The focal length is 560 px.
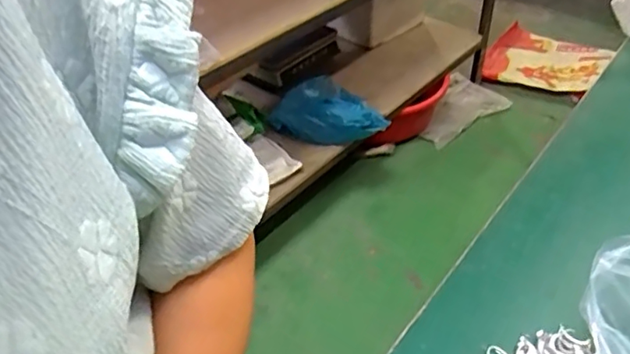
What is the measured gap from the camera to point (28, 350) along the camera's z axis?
17.5 centimetres

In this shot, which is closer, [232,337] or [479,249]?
[232,337]

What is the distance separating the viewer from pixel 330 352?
121.2 centimetres

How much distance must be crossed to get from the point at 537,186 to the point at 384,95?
43.83 inches

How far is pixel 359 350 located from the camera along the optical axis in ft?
3.997

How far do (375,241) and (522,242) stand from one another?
95.9 centimetres

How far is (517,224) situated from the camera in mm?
468

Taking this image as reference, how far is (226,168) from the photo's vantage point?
330 millimetres

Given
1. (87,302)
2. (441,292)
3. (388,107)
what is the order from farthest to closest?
(388,107)
(441,292)
(87,302)

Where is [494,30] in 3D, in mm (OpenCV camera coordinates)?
(737, -603, 2279)

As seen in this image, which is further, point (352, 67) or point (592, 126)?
point (352, 67)

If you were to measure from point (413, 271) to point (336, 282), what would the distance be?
190 millimetres

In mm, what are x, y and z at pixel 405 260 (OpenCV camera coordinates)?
(225, 207, 1375)

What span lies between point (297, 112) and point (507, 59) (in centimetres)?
104.9

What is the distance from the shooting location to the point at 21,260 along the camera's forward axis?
177 mm

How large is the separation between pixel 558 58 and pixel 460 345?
1.835 m

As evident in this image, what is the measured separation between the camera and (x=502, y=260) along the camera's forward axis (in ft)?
1.454

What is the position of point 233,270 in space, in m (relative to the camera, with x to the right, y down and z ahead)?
(-0.053, 0.061, 0.362)

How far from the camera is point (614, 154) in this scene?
54.2 cm

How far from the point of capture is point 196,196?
1.039 feet

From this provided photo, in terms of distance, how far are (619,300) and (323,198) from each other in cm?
117.0

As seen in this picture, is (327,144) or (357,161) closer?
(327,144)

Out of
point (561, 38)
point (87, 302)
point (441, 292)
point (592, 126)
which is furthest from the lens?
point (561, 38)
